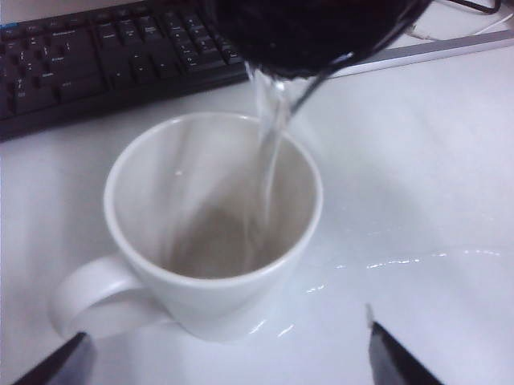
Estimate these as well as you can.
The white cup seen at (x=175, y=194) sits 10.9 cm from the gripper's fingertips.
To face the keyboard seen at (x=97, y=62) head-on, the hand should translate 14.0 cm to the left and 2.4 cm up.
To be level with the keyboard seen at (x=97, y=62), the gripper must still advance 27.4 cm.
